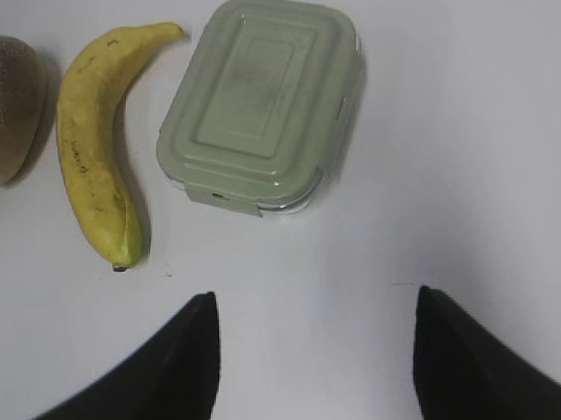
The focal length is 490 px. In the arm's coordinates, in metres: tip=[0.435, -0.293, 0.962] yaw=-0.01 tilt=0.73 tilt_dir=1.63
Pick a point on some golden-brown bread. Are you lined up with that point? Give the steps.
Golden-brown bread: at (20, 78)
Spot straight below the gripper: (328, 356)
Offset right in the image ≈ -0.213 m
Offset up in the image ≈ 0.193 m
Image right, in the arm's axes = (cos(yaw), sin(yaw)) = (cos(-0.01), sin(-0.01)) = (1.000, -0.010)
Image up, in the arm's axes = (-sin(yaw), cos(yaw)) = (0.010, 1.000)
Move = offset right · image right + offset up · image up = -0.213 · (1.000, -0.010) + 0.193 · (0.010, 1.000) = (-0.211, 0.195) m
Target = tip + move = (0.435, -0.293) + (-0.211, 0.195) = (0.224, -0.098) m
Length of the move = √((-0.211)² + 0.195²) = 0.287 m
Lined up (within 0.02 m)? 0.287 ≥ 0.02, so no
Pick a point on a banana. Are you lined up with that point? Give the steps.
Banana: at (97, 81)
Spot straight below the gripper: (328, 356)
Offset right in the image ≈ -0.159 m
Offset up in the image ≈ 0.190 m
Image right, in the arm's axes = (cos(yaw), sin(yaw)) = (cos(-0.01), sin(-0.01)) = (1.000, -0.010)
Image up, in the arm's axes = (-sin(yaw), cos(yaw)) = (0.010, 1.000)
Move = offset right · image right + offset up · image up = -0.159 · (1.000, -0.010) + 0.190 · (0.010, 1.000) = (-0.157, 0.192) m
Target = tip + move = (0.435, -0.293) + (-0.157, 0.192) = (0.278, -0.101) m
Length of the move = √((-0.157)² + 0.192²) = 0.248 m
Lined up (within 0.02 m)? 0.248 ≥ 0.02, so no
